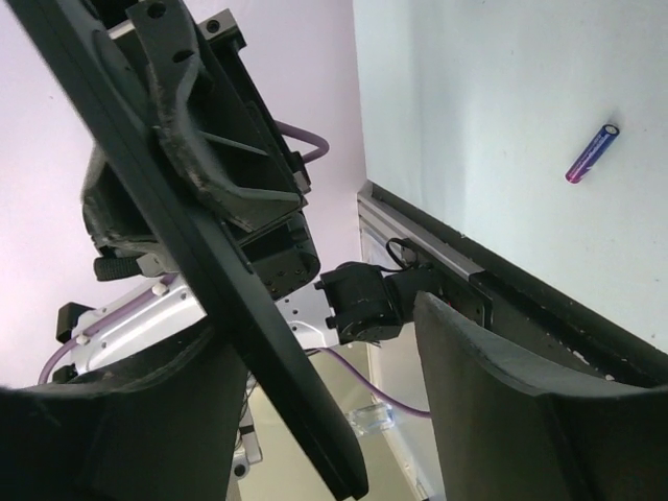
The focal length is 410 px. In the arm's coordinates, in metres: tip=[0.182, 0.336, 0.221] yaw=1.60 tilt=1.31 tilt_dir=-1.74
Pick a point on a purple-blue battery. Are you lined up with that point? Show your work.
Purple-blue battery: pixel (609, 130)
Where the gripper would land if it went straight down: right of the image
Offset right in the image ≈ -0.080 m
Offset up in the image ≈ 0.009 m
Image right, in the arm's axes = (cos(yaw), sin(yaw)) = (cos(1.60), sin(1.60)) = (-0.029, 1.000)
Image up, in the arm's axes = (-sin(yaw), cos(yaw)) = (-1.000, -0.029)
Move = offset right · image right + offset up · image up = -0.080 · (-0.029, 1.000) + 0.009 · (-1.000, -0.029) = (-0.007, -0.080) m
New position = tip + move = (0.182, 0.336) + (-0.007, -0.080) = (0.175, 0.256) m
Length of the move = √((-0.007)² + (-0.080)²) = 0.080 m
Lined up (within 0.02 m)? 0.080 ≥ 0.02, so no
